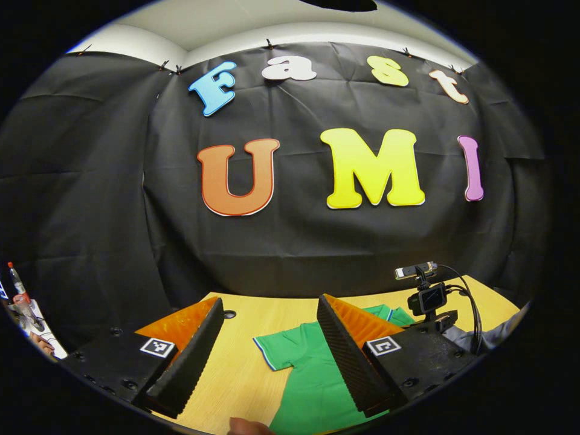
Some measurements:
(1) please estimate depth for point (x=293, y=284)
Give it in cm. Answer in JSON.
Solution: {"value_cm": 61.5}
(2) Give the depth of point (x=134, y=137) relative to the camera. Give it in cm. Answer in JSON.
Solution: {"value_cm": 59.4}
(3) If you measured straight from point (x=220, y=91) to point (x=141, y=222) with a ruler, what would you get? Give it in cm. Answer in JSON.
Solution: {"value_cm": 77.3}
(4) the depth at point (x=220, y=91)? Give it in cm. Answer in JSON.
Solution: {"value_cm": 69.5}
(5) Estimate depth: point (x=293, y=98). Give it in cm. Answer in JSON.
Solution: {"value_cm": 65.3}
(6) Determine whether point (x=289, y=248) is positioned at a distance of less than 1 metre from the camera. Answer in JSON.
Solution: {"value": true}
